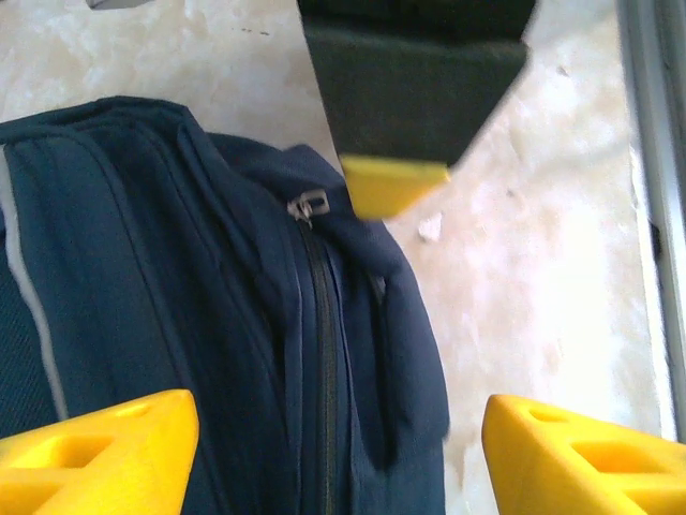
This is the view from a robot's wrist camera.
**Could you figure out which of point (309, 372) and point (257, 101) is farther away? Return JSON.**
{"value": "point (257, 101)"}

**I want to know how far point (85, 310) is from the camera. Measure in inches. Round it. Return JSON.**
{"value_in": 6}

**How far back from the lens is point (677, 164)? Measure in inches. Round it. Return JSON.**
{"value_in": 9}

